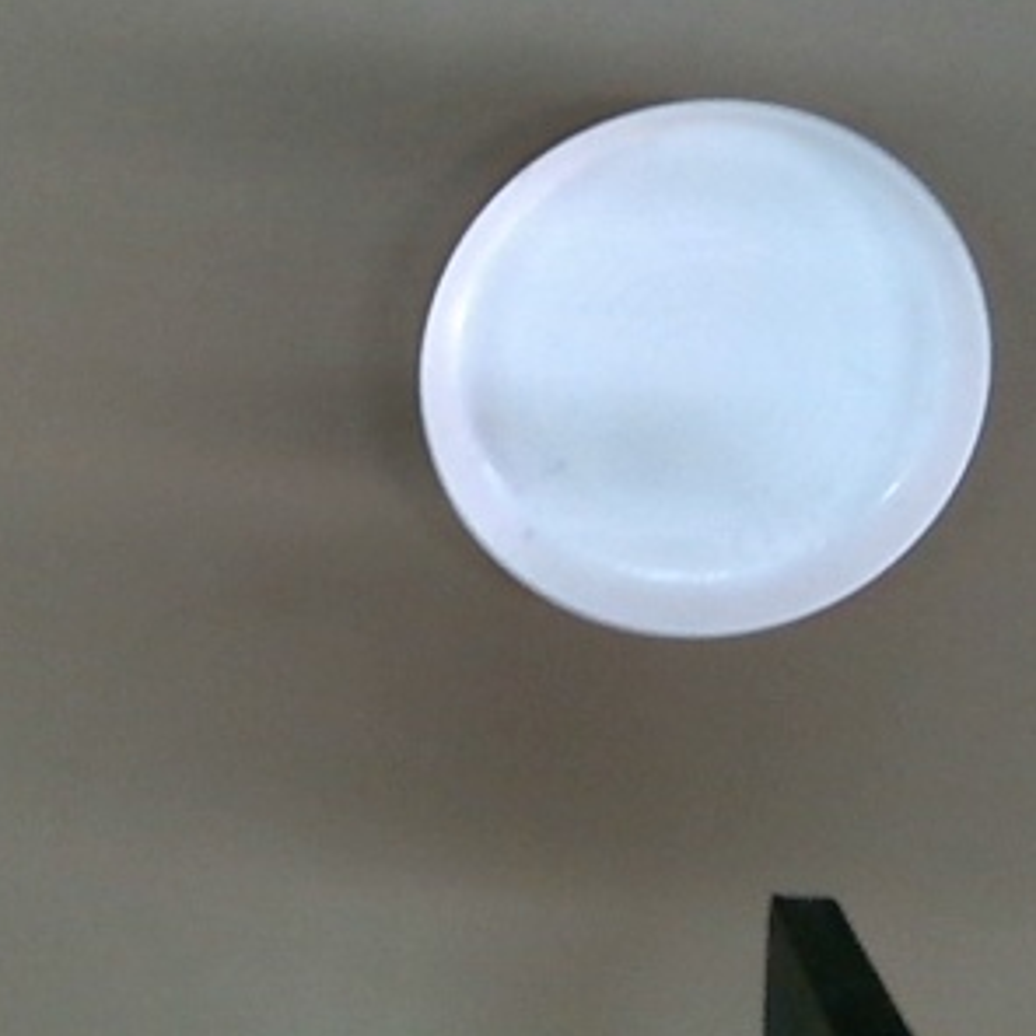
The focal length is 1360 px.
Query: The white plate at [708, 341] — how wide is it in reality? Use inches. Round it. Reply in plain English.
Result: The real-world width of the white plate at [708, 341] is close to 7 in.
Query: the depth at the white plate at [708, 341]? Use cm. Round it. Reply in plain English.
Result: The white plate at [708, 341] is at a depth of 45 cm.
